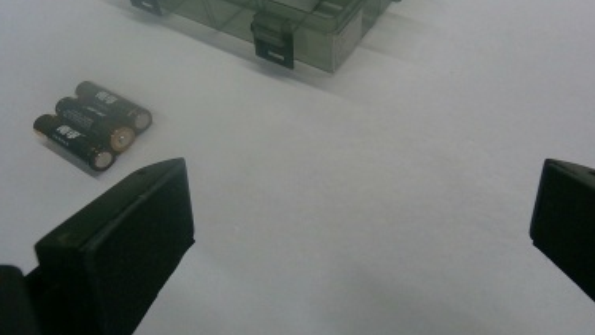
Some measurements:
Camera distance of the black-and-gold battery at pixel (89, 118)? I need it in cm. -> 18.8 cm.
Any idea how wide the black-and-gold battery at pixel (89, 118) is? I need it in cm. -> 1.4 cm.
